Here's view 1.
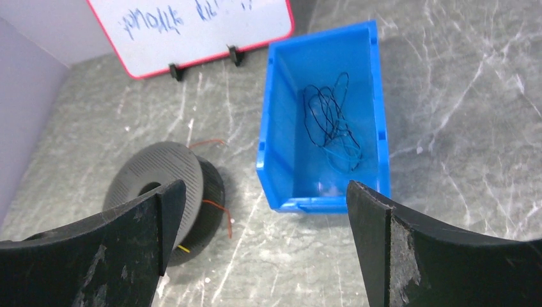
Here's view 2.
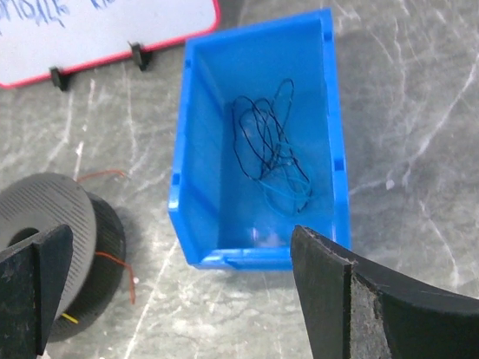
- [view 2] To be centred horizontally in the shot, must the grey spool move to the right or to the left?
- right
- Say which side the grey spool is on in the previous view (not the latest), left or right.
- left
